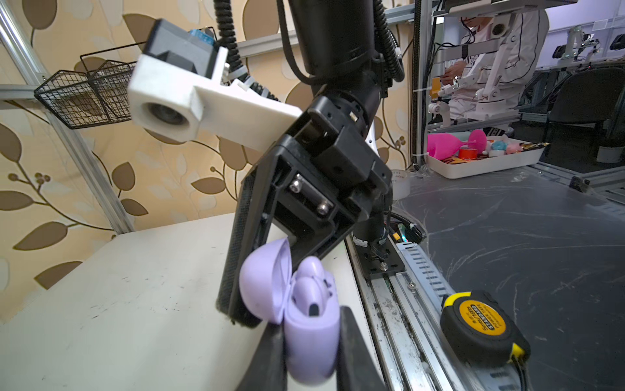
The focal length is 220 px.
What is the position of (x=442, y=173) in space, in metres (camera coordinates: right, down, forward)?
(0.380, -0.058, 0.638)

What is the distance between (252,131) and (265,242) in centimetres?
7.1

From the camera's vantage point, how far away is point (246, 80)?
0.147 meters

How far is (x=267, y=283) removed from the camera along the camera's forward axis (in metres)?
0.075

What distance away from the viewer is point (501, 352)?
0.706 ft

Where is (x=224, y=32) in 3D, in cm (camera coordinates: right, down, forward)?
(-5.5, -9.6, 13.8)

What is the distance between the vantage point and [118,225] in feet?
2.407

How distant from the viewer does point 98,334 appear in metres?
0.370

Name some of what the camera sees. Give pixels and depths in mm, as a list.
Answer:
- lilac earbuds (309,291): 78 mm

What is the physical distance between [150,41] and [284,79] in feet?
1.863

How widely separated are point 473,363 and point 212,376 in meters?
0.310

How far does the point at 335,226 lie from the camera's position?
0.127 meters

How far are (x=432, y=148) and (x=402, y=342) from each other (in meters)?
0.589

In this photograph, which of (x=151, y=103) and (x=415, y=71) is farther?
(x=415, y=71)

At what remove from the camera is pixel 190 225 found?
2.198 ft

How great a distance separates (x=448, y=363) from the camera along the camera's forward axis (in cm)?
24.2

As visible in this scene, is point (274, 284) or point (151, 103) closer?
point (274, 284)

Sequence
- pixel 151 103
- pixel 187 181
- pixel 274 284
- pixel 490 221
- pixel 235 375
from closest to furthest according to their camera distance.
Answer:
1. pixel 274 284
2. pixel 151 103
3. pixel 235 375
4. pixel 490 221
5. pixel 187 181
